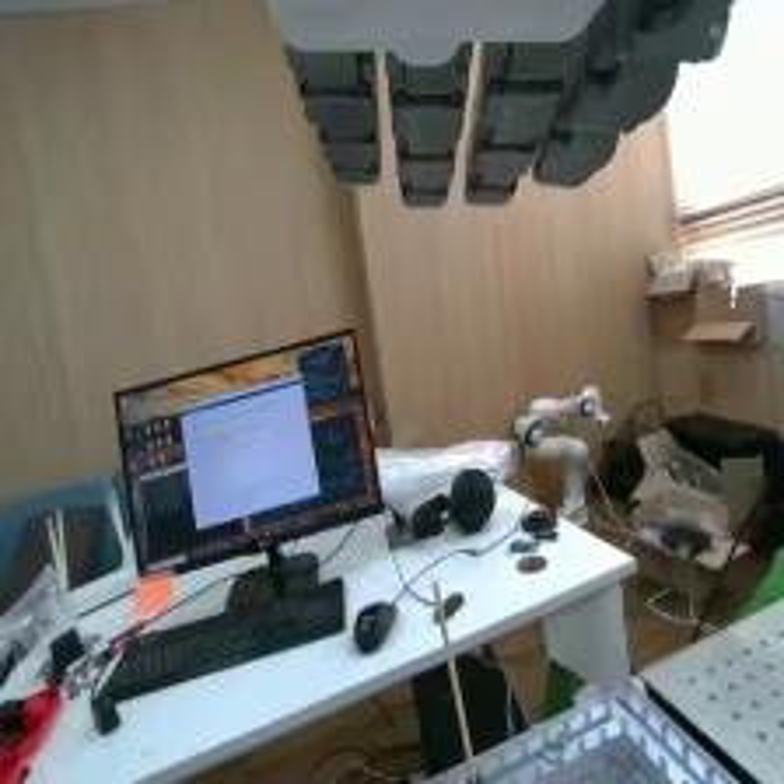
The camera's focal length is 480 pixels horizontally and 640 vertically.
Q: Sanity check: how long is the monitor @ (271, 449) really? (in m)
A: 0.525 metres
